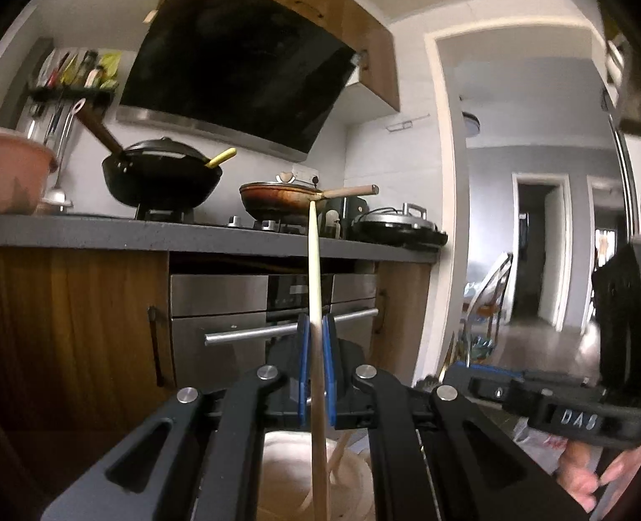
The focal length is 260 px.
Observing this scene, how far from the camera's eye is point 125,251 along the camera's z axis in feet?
1.045

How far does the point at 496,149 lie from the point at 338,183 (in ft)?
9.885

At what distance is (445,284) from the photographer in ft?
3.366

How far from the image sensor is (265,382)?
75 millimetres

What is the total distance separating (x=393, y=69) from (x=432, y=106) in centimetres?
37.4

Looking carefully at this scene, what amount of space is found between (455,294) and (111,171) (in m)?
1.334

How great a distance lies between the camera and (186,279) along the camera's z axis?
39.9 centimetres

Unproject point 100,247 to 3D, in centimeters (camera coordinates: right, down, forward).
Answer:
(-31.7, -1.9, 27.0)

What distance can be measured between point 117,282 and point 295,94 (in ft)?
3.278

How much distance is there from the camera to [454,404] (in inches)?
2.49

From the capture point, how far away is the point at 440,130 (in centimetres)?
100.8

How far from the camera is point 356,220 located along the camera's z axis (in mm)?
993

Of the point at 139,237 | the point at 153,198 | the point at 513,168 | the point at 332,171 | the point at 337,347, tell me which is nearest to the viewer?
the point at 337,347

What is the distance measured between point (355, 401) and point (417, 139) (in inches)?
51.79

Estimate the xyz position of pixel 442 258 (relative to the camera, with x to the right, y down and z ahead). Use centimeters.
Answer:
(53.6, -0.7, 103.7)

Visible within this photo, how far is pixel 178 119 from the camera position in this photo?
2.480ft

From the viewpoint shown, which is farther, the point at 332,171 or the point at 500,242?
the point at 500,242

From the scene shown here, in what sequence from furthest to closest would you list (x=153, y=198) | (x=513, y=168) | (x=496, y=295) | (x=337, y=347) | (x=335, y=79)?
(x=513, y=168), (x=496, y=295), (x=335, y=79), (x=153, y=198), (x=337, y=347)

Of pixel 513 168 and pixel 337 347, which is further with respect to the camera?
pixel 513 168

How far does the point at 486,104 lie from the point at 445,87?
204.4 cm

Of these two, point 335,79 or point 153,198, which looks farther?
point 335,79

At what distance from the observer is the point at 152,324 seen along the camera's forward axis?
34.5 centimetres

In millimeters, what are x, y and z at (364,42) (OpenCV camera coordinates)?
(234, -1111, 943)
